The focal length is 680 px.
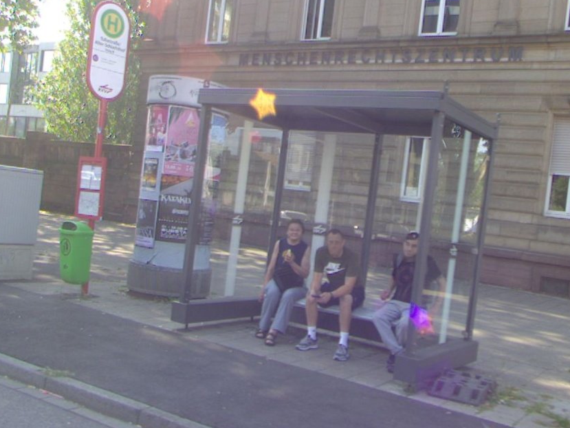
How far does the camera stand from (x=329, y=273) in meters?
6.98

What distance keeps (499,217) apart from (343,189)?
4021 mm

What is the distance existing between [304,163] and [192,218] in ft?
36.6

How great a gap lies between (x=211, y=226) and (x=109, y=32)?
2655 mm

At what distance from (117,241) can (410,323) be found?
11108mm

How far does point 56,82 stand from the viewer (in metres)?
38.7

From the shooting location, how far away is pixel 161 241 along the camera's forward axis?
8.79m

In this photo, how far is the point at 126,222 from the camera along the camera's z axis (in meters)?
21.4

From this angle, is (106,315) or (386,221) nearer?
(106,315)

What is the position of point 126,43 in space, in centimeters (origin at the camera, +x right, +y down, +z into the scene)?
(-199, -208, 874)

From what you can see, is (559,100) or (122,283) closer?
(122,283)

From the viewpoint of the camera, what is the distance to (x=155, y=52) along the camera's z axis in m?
20.8

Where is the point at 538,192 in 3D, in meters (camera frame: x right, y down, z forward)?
(5.44, -0.45, 14.31)

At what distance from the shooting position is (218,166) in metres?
9.04

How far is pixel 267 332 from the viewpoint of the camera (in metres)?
7.40

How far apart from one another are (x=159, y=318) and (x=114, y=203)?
48.4 ft

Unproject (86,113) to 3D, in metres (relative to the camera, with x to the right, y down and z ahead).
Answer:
(-10.97, -5.38, 38.24)

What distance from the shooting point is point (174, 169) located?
8787 millimetres

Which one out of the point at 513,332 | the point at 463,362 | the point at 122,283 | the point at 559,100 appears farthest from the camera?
the point at 559,100

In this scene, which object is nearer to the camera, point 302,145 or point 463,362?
point 463,362

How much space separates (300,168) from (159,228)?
970 cm

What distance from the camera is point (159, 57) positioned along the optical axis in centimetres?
2090

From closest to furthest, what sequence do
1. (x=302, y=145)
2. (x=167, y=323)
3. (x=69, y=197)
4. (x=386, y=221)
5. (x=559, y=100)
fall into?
(x=167, y=323)
(x=559, y=100)
(x=386, y=221)
(x=302, y=145)
(x=69, y=197)
